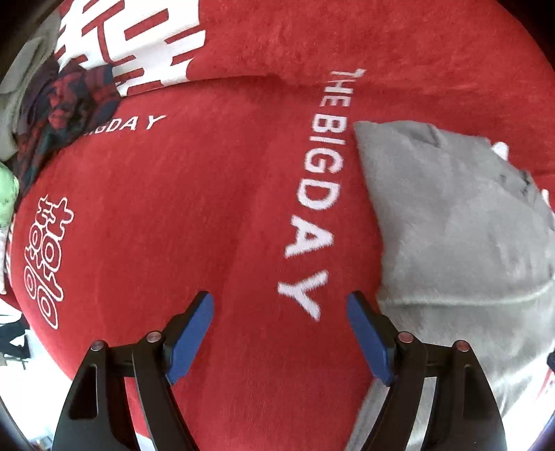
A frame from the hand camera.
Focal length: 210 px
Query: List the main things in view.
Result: Gripper fingers, red printed fabric, grey cloth, dark plaid cloth
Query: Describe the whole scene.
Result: A gripper with two black fingers and blue tips reaches over a red fabric surface printed with white lettering and patterns. A folded grey cloth lies on the right, and more cloth, including a dark plaid piece, is at the upper left.
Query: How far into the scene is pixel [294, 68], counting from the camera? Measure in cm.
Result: 20.0 cm
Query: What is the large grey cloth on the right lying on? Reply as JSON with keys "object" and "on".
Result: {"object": "grey cloth", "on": "red fabric"}
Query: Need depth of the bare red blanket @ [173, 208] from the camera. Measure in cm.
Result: 19.2 cm
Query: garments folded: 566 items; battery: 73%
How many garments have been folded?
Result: 566 items
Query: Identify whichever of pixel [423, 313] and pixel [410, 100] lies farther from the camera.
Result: Pixel [410, 100]
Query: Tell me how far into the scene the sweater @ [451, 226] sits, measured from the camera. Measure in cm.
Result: 14.3 cm
